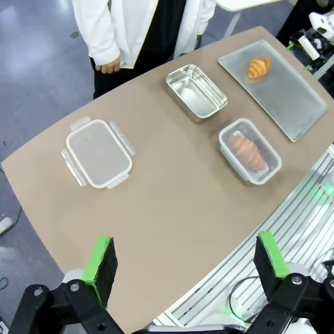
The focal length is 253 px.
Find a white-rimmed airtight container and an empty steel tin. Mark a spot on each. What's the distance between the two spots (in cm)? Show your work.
White-rimmed airtight container: pixel (269, 169), depth: about 74.3 cm
Empty steel tin: pixel (196, 93), depth: about 80.2 cm
Difference across the image: about 33.4 cm
Depth difference = 80.2 - 74.3 = 5.9 cm
Total distance = sqrt(difference across the image^2 + depth difference^2) = sqrt(33.4^2 + 5.9^2) = 33.9 cm
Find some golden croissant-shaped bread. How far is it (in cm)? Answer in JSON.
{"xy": [259, 67], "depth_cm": 85.6}
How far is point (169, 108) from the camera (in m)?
0.763
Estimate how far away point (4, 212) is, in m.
1.330
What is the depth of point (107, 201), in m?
0.633
